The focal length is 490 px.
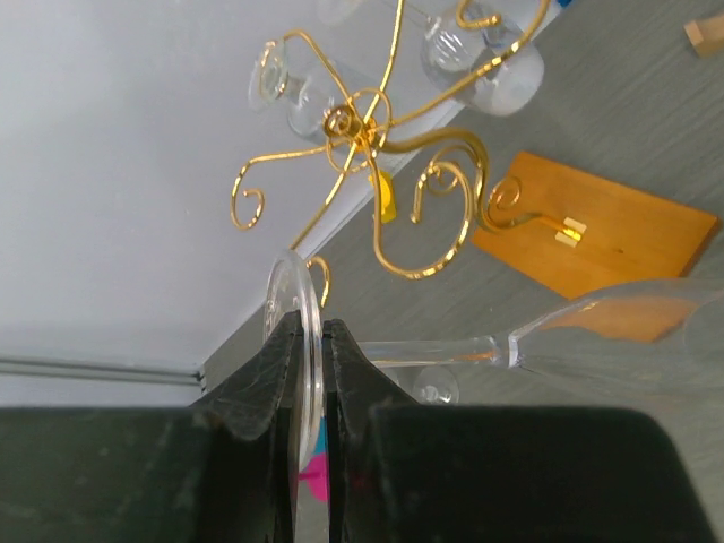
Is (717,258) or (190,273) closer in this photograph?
(717,258)

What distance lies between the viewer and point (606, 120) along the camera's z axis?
53.4 centimetres

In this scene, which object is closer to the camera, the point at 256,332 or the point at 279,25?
the point at 279,25

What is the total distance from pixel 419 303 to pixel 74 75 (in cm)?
49.6

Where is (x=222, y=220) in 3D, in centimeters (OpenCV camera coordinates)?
(-22.1, -8.1, 75.6)

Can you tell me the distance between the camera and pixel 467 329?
1.985 ft

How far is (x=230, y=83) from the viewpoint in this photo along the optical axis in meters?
0.578

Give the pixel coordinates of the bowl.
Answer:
[678,339]

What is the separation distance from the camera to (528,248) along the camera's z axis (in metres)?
0.546

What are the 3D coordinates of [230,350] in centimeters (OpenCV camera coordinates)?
(-28.0, 16.6, 101.6)

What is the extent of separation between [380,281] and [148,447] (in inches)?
27.44

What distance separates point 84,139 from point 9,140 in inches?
3.27

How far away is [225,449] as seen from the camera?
0.036 meters

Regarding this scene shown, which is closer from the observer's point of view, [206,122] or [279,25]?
[279,25]

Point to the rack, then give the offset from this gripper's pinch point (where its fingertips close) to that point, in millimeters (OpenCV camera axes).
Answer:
[355,119], offset (11, -113, 160)

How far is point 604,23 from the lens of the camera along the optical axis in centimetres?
55.7

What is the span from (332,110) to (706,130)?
0.368m

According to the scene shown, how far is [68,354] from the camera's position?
92.5cm

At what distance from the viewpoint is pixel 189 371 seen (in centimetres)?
111.0
